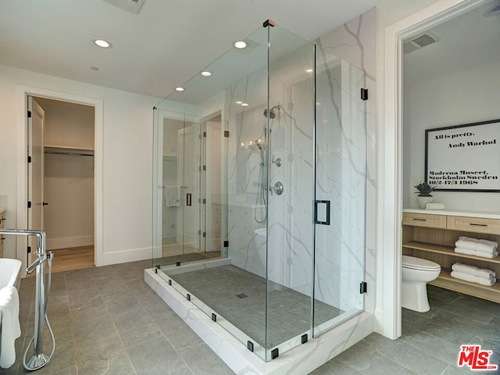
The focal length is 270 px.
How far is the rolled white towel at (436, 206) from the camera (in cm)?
316.1
